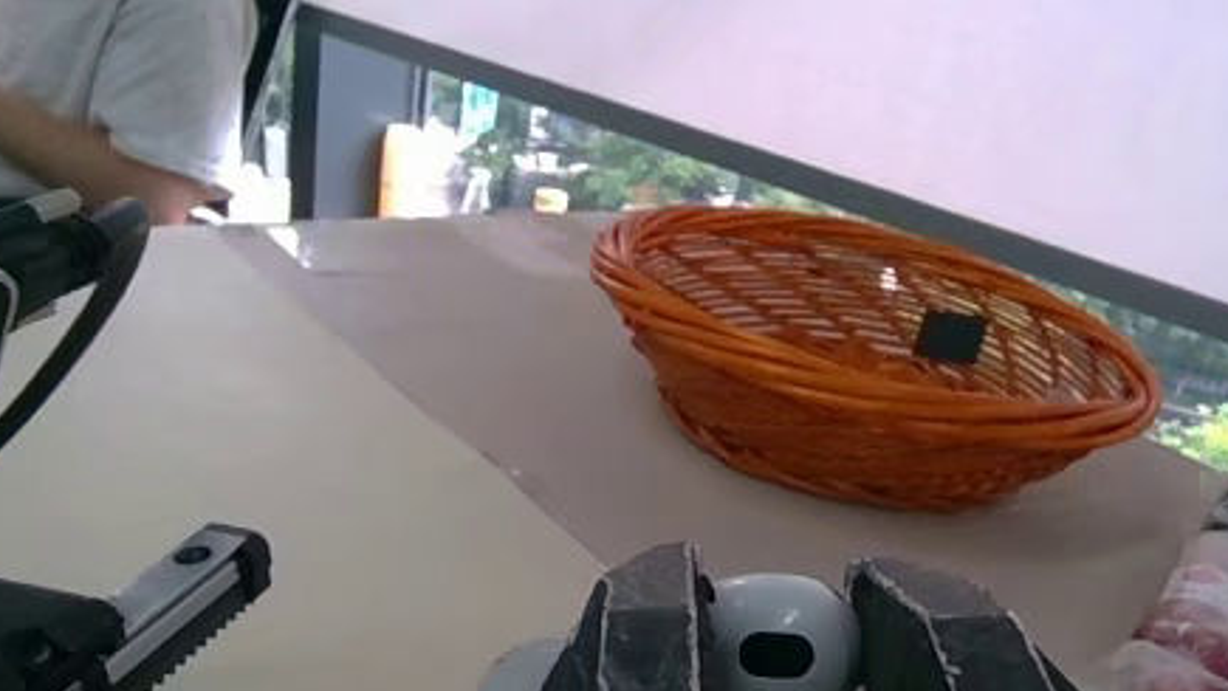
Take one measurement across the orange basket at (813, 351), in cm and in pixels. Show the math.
Actual size ~ 23.2 cm
Edges: (615, 302), (1138, 433)
Size in the image = sqrt((1138 - 615)**2 + (433 - 302)**2) = 539 px
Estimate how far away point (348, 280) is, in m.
0.619
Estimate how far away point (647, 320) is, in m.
0.467
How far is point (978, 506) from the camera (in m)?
0.496
